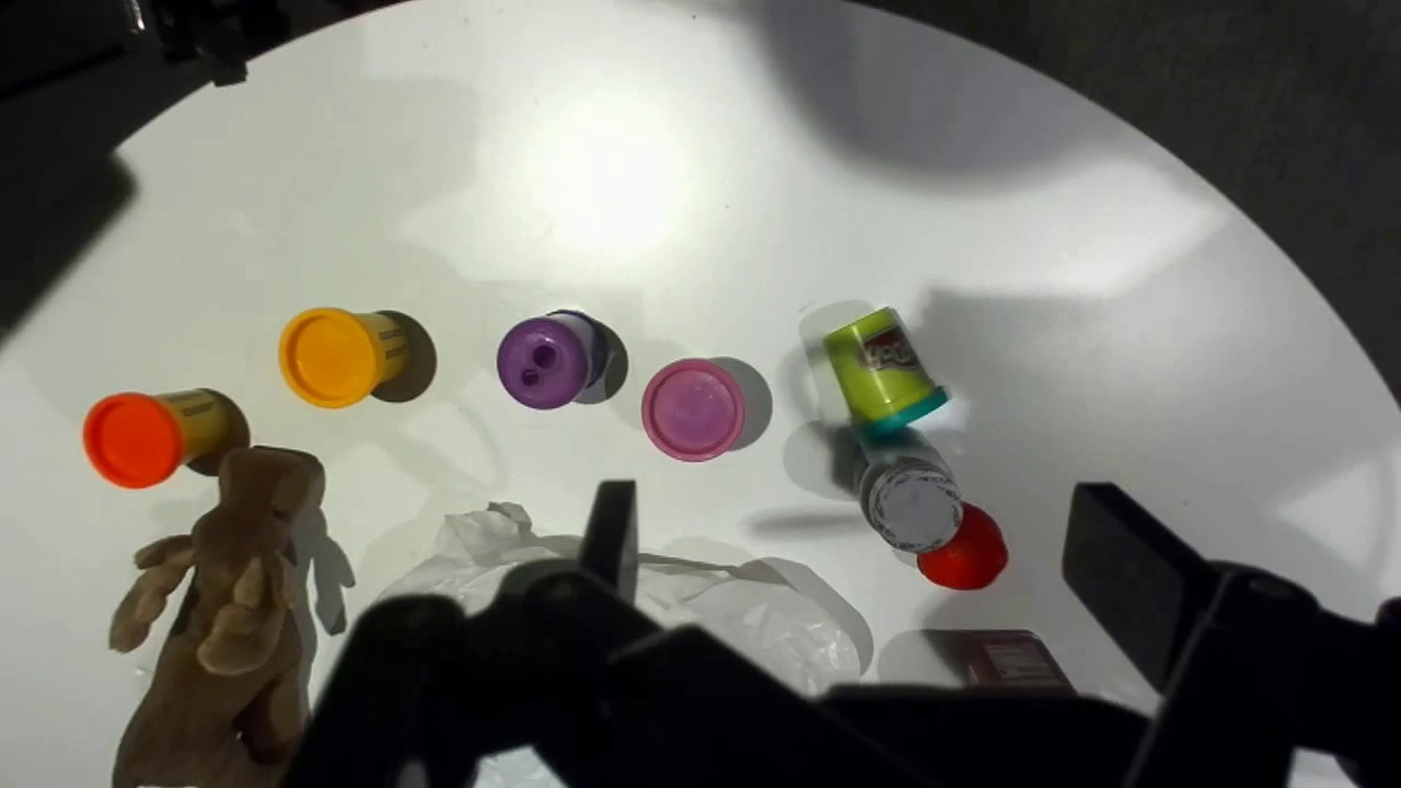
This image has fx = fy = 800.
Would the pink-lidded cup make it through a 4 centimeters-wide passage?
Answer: no
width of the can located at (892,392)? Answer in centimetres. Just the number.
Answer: 4.0
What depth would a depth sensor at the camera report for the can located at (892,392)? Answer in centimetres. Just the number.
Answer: 38.1
